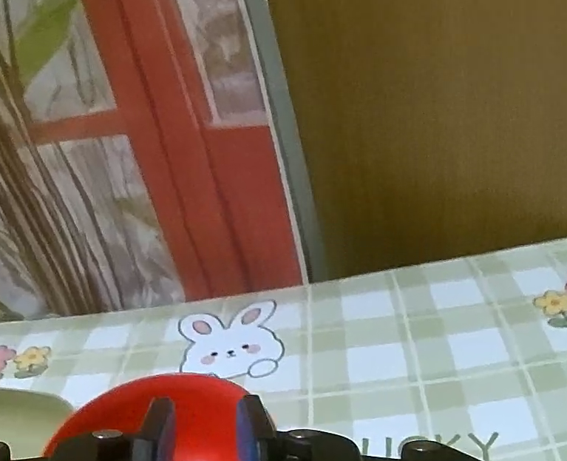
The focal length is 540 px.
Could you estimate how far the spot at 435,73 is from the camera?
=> 391 mm.
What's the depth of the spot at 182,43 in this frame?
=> 362 mm.
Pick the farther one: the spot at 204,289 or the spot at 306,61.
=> The spot at 204,289.
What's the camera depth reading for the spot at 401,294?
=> 394 mm.
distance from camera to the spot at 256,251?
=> 442 mm.
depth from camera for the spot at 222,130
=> 395 mm.
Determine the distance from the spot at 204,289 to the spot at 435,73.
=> 259 mm.
